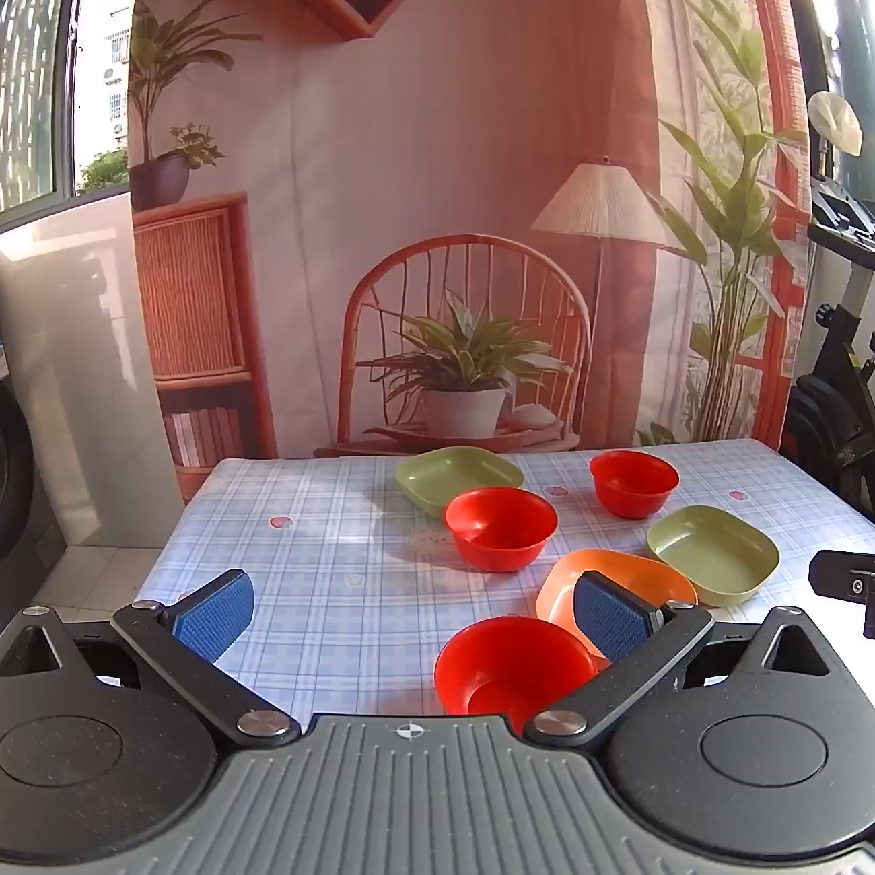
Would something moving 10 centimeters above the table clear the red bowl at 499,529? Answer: Yes
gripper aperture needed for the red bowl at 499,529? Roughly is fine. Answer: 11 centimeters
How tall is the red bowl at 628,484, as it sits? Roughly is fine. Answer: 5 centimeters
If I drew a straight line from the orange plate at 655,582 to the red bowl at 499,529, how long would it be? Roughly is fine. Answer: 19 centimeters
